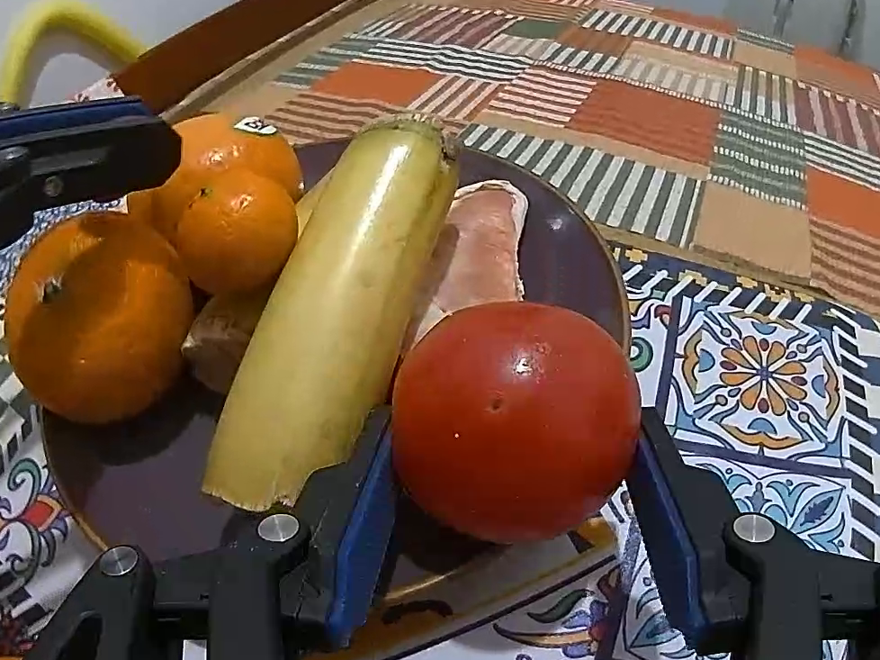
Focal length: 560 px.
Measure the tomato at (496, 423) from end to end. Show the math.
Physical size ~ 4.6 cm
Opposite edges: (392, 423), (639, 423)
Apparent size = 639 - 392 = 247 px
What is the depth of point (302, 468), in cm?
10.1
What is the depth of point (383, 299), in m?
0.123
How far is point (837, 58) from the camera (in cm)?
95.0
